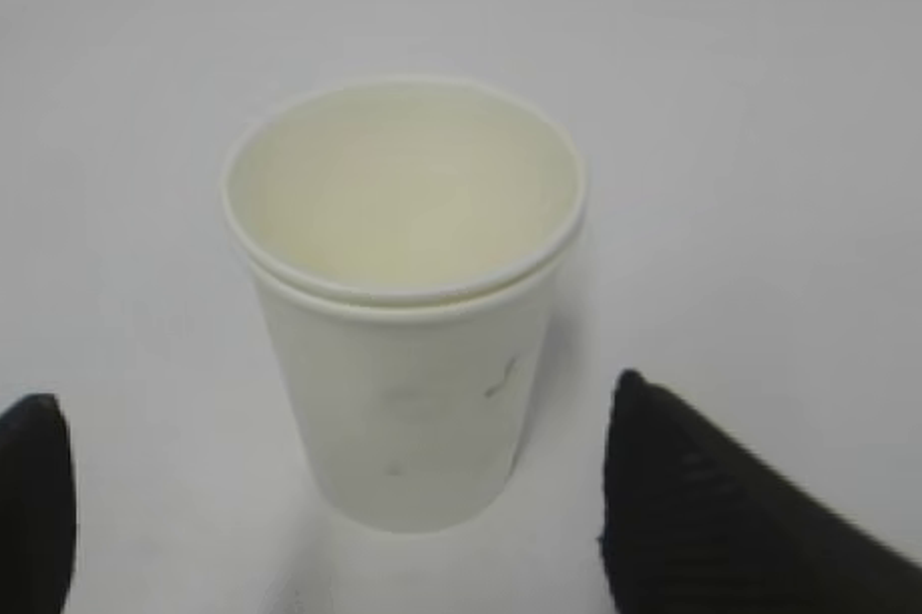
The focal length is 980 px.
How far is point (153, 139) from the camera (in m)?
0.37
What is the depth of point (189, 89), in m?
0.39
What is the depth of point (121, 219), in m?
0.33
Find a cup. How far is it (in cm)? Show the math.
Position in the image: (404, 211)
Endpoints: (368, 81), (503, 487)
Size in pixels = √((503 − 368)² + (487 − 81)²) = 428 px
Real size ≈ 10.2 cm
Depth = focal length × real size ÷ size in pixels = 980 × 10.2 ÷ 428 = 23.4 cm
